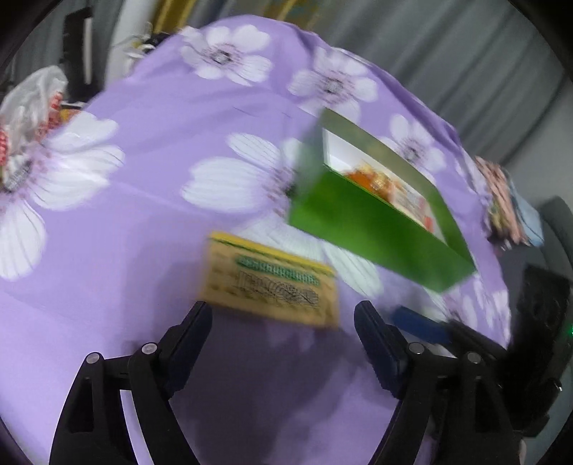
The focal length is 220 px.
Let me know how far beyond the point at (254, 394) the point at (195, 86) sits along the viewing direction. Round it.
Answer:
17 centimetres
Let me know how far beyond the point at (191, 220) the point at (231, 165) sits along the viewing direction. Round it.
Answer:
6 centimetres
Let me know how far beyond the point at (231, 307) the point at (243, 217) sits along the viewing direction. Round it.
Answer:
5 centimetres
